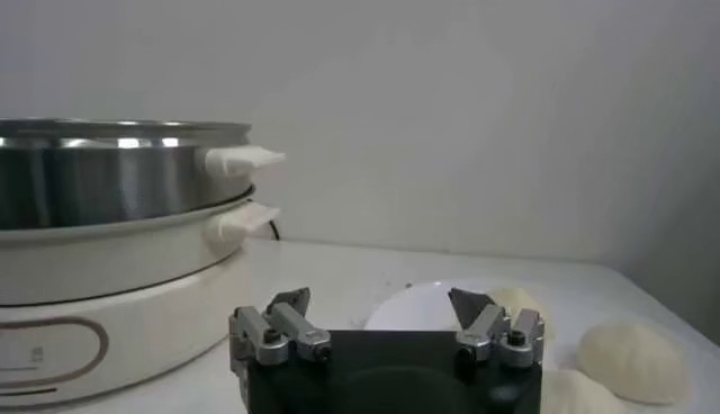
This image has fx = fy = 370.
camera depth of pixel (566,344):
41 centimeters
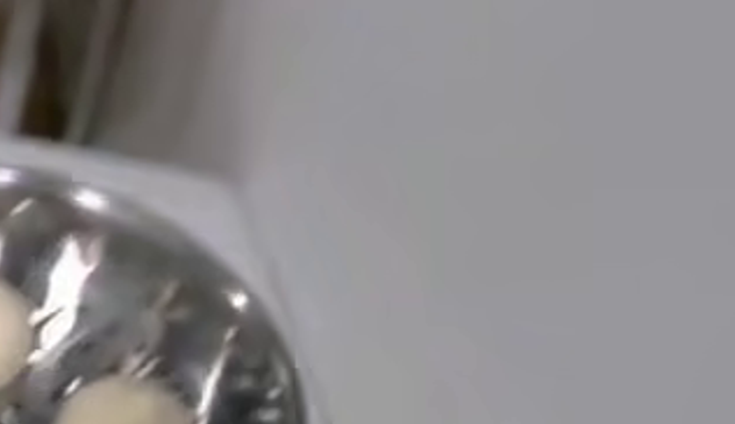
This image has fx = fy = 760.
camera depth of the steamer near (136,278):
48 centimeters
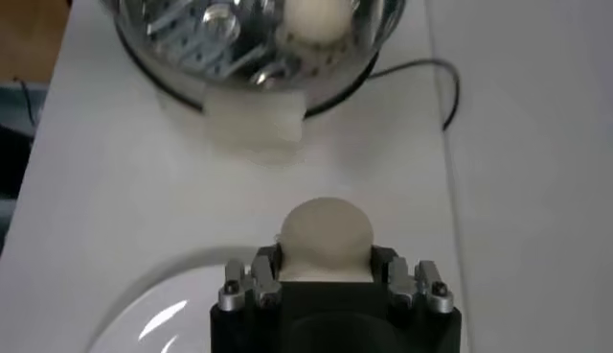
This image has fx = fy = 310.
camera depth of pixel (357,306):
15 centimeters
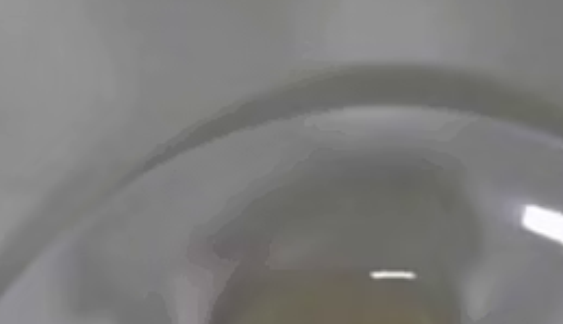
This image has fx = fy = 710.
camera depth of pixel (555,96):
26 centimeters
